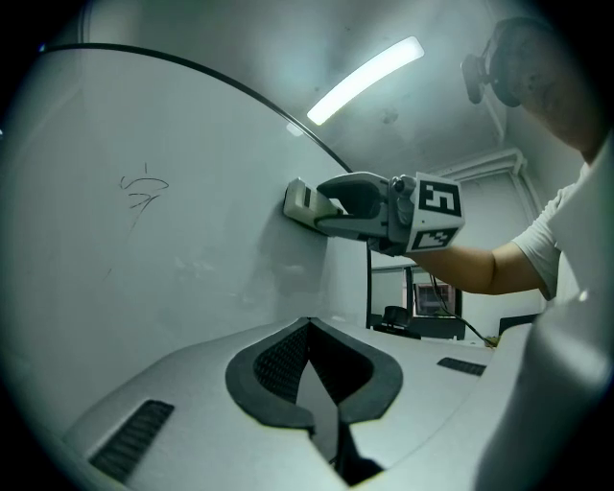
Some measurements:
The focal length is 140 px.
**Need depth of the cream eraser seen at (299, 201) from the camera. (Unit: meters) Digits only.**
0.178

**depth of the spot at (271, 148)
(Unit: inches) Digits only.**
8.3

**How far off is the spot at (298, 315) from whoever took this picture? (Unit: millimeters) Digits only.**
198

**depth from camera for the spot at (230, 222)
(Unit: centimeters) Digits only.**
15.3

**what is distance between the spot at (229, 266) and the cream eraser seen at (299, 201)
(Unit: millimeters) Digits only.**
113

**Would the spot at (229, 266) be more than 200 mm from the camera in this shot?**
no

